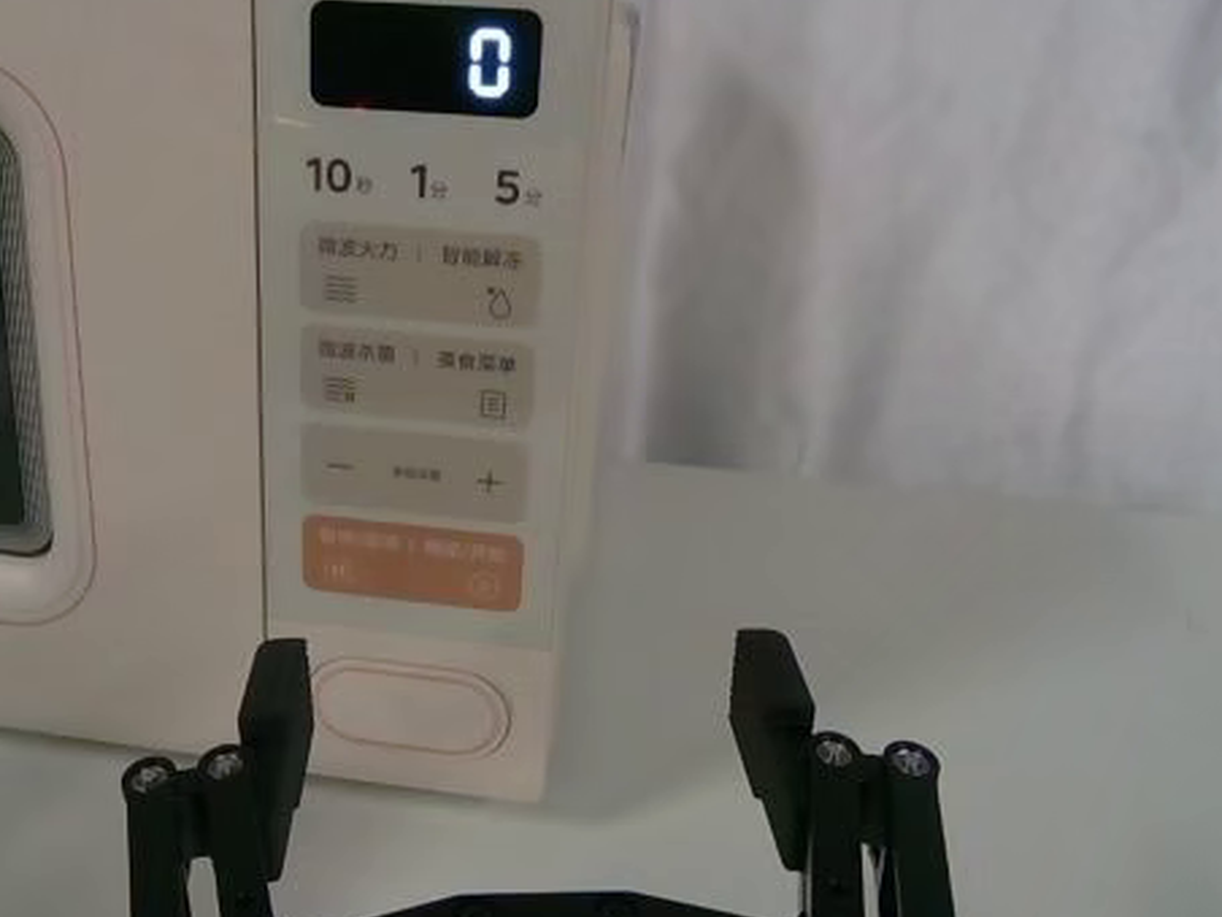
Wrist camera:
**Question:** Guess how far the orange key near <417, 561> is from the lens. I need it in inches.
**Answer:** 10.8

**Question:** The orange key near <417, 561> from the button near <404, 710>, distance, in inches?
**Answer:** 1.9

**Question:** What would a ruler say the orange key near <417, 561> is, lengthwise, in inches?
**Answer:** 2.3

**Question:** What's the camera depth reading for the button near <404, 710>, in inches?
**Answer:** 11.4

